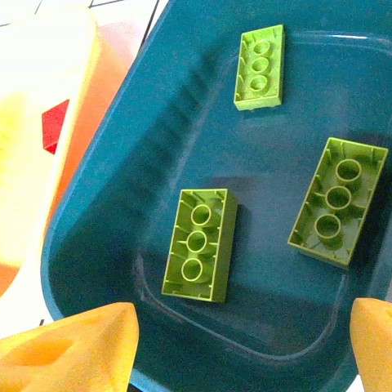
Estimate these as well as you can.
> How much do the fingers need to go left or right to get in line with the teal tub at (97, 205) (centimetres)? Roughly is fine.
left by 8 cm
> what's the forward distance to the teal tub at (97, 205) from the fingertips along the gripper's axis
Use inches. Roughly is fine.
approx. 4 in
